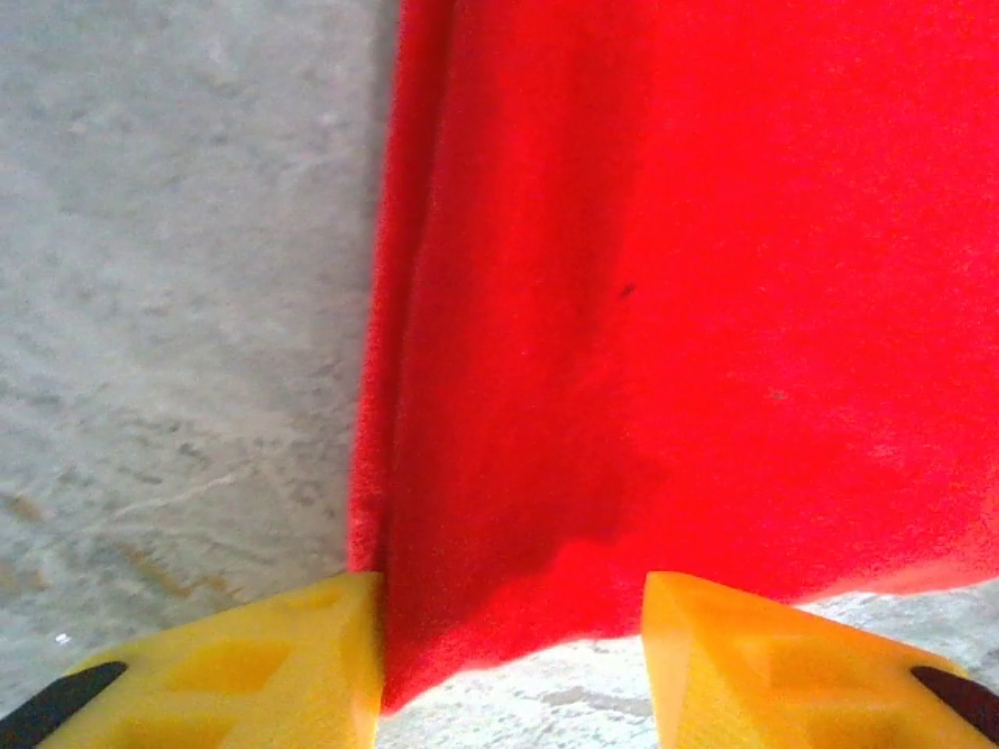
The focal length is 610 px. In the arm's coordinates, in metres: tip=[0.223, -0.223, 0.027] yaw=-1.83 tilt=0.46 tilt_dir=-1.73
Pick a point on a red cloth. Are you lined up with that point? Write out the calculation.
Red cloth: at (684, 319)
Going straight down, the gripper lands at: (487, 564)
Offset right in the image ≈ 0.037 m
Offset up in the image ≈ 0.038 m
Image right, in the arm's axes = (cos(yaw), sin(yaw)) = (cos(-1.83), sin(-1.83)) = (-0.256, -0.967)
Image up, in the arm's axes = (-sin(yaw), cos(yaw)) = (0.967, -0.256)
Move = offset right × image right + offset up × image up = 0.037 × (-0.256, -0.967) + 0.038 × (0.967, -0.256) = (0.027, -0.046) m
Target = tip + move = (0.223, -0.223) + (0.027, -0.046) = (0.250, -0.269) m
Distance to move = √(0.027² + (-0.046)²) = 0.053 m
Lined up (within 0.02 m)? 0.053 ≥ 0.02, so no
